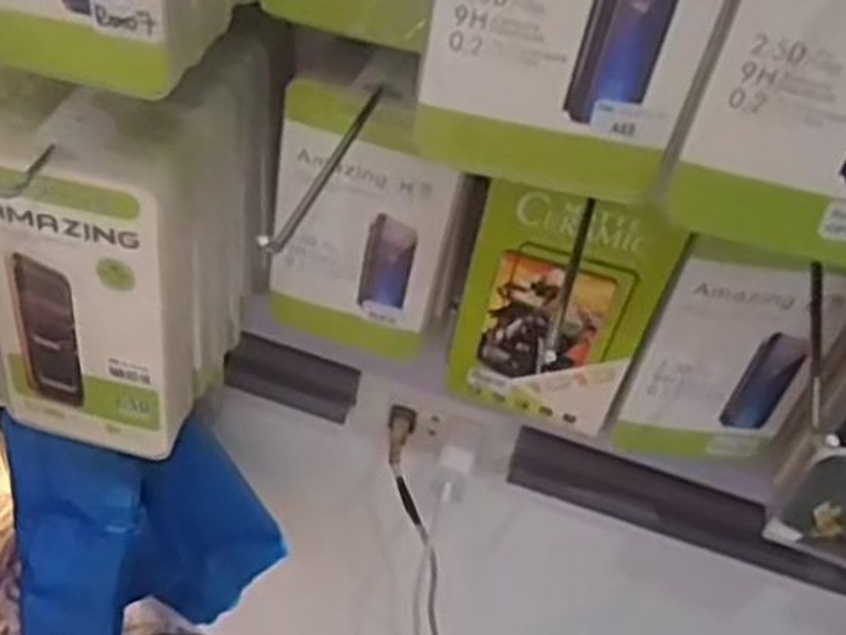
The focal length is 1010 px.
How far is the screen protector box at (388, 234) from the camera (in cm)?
51.4
